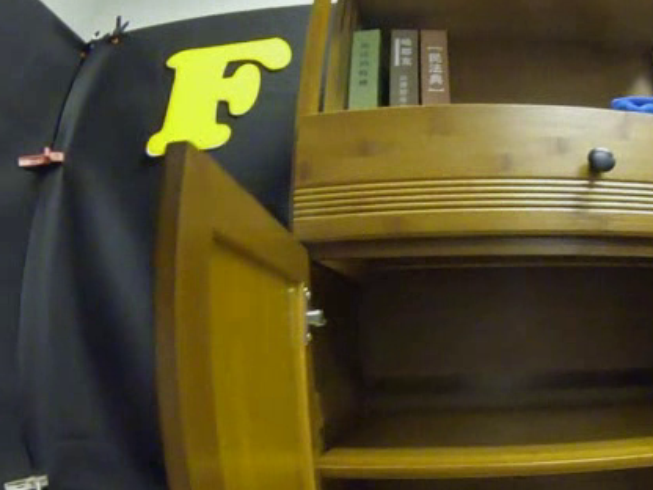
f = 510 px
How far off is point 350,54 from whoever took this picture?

Around 31.1 inches.

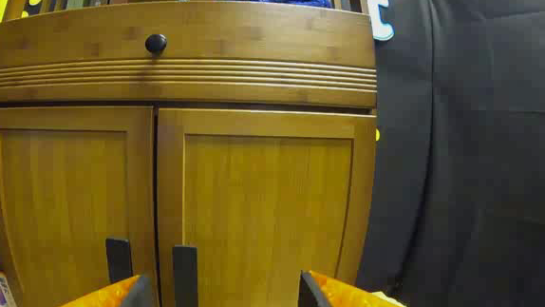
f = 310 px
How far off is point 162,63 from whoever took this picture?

Around 13.3 inches.

